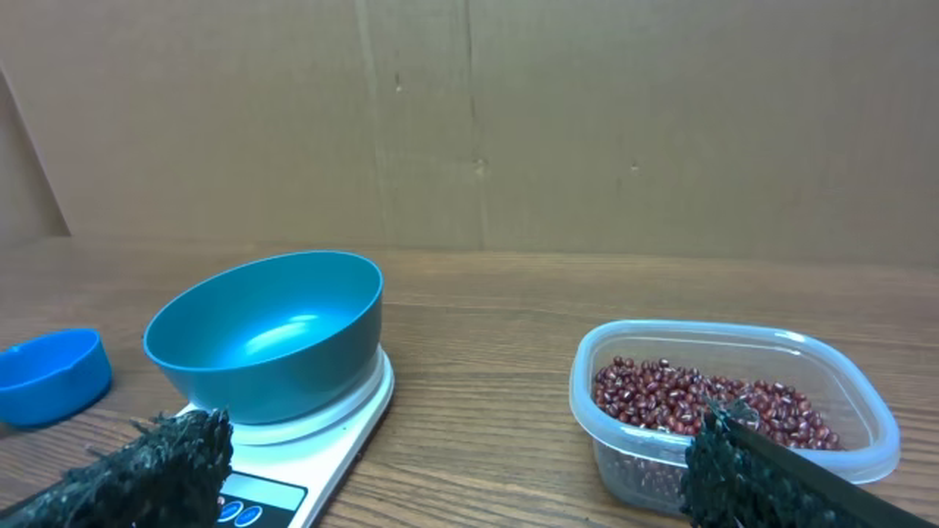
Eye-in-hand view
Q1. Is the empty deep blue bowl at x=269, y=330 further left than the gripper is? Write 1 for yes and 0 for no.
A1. 1

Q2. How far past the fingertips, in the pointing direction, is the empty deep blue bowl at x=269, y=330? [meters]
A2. About 0.281 meters.

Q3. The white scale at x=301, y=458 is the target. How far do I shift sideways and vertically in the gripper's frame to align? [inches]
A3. Left: 4.3 inches, then down: 7.0 inches.

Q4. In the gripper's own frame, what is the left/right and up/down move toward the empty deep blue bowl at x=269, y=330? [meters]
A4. Left: 0.174 meters, then down: 0.157 meters.

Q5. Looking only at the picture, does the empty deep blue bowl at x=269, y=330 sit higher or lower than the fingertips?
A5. Higher.

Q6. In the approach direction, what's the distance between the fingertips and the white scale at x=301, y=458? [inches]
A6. About 6.3 inches.

